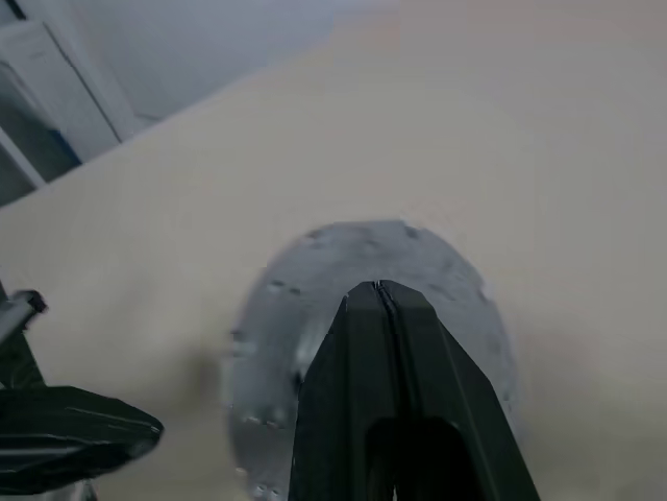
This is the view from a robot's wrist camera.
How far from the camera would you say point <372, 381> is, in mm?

63

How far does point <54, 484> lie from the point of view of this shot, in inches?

5.5

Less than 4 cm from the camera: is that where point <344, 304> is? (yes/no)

No

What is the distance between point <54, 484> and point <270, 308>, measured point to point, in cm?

11.2

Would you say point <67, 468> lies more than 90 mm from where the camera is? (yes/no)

Yes

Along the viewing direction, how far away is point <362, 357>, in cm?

6.6

